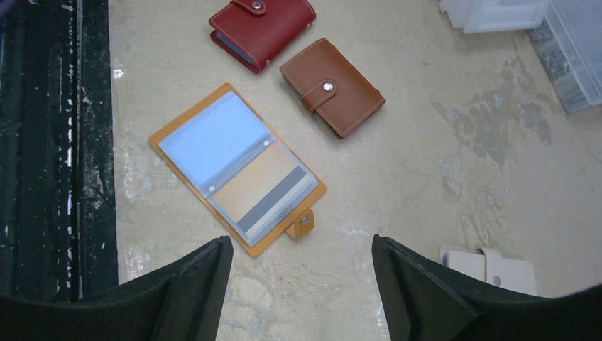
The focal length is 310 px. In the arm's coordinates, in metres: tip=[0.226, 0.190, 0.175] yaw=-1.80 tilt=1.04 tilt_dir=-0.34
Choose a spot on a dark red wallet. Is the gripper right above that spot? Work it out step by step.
Dark red wallet: pixel (258, 25)
Where the gripper would land: (272, 259)
Offset right in the image ≈ -0.023 m
Offset up in the image ≈ 0.249 m
Image right, in the arm's axes = (cos(yaw), sin(yaw)) = (cos(-1.80), sin(-1.80)) = (-0.227, -0.974)
Image up, in the arm's axes = (-sin(yaw), cos(yaw)) = (0.974, -0.227)
Move = offset right × image right + offset up × image up = -0.023 × (-0.227, -0.974) + 0.249 × (0.974, -0.227) = (0.248, -0.034) m
Goal = tip + move = (0.226, 0.190) + (0.248, -0.034) = (0.474, 0.156) m
Distance to move = √(0.248² + (-0.034)²) = 0.250 m
Lined up (within 0.02 m)? 0.250 ≥ 0.02, so no
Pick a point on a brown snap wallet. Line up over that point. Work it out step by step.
Brown snap wallet: pixel (339, 95)
Where the gripper would land: (272, 259)
Offset right in the image ≈ 0.068 m
Offset up in the image ≈ 0.172 m
Image right, in the arm's axes = (cos(yaw), sin(yaw)) = (cos(-1.80), sin(-1.80)) = (-0.227, -0.974)
Image up, in the arm's axes = (-sin(yaw), cos(yaw)) = (0.974, -0.227)
Move = offset right × image right + offset up × image up = 0.068 × (-0.227, -0.974) + 0.172 × (0.974, -0.227) = (0.152, -0.105) m
Goal = tip + move = (0.226, 0.190) + (0.152, -0.105) = (0.378, 0.085) m
Distance to move = √(0.152² + (-0.105)²) = 0.185 m
Lined up already (within 0.02 m)? 0.185 ≥ 0.02, so no
